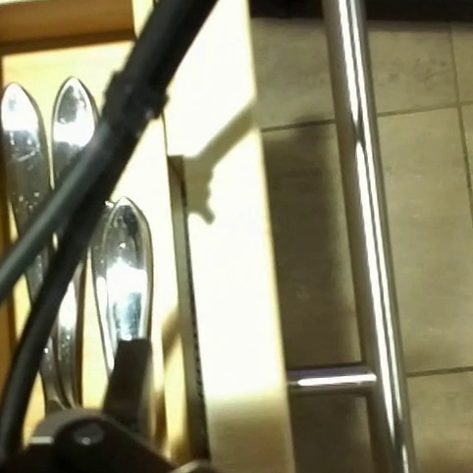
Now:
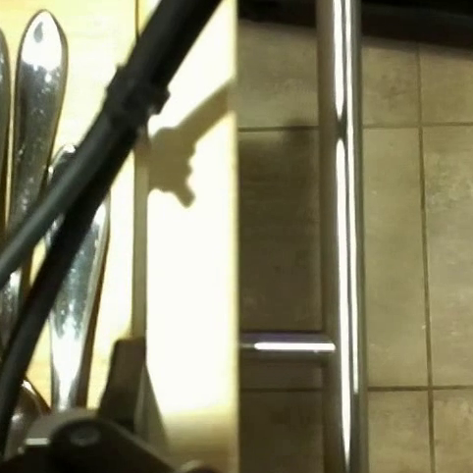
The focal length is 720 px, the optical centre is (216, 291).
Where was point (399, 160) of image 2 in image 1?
[441, 142]
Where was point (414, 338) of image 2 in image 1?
out of view
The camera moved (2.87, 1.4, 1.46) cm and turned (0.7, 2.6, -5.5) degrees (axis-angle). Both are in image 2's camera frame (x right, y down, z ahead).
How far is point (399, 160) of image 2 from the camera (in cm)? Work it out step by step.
In image 1: (441, 142)
Lens distortion: small
With the camera's turn undone = (441, 142) rotated by (-0.7, -2.6, 5.5) degrees = (418, 173)
Shift in x = 418 - 399 = 19 px
Pixels from centre = 418 - 216 = 202 px
Depth = (focal length * move right - pixels from centre * move ahead) / shift = (720 * 2.87 - 202 * 1.46) / 19 = (2066.4 - 294.92) / 19 = 1771.48 / 19 = 93.2 cm
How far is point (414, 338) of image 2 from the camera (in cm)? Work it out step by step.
In image 1: out of view, so can't triangulate
Depth by eye ≈ 93.4 cm
